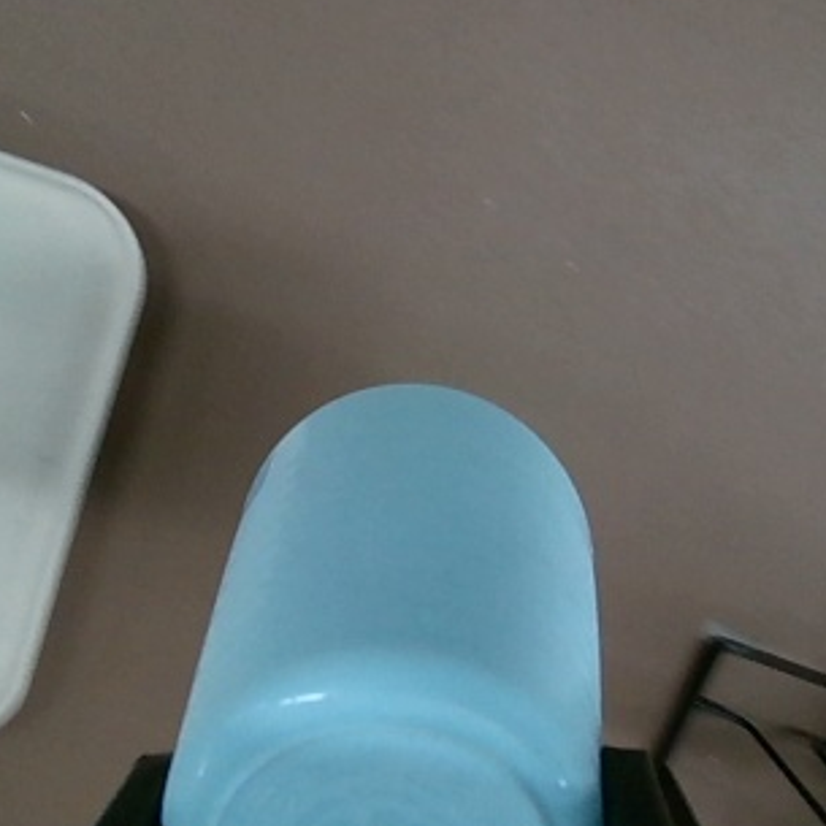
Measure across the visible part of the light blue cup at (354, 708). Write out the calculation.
Actual size: about 5.7 cm
Edges: (188, 708), (599, 708)
Apparent size = 599 - 188 = 411 px
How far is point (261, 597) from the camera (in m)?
0.154
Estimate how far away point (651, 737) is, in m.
0.433
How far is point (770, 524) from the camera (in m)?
0.419
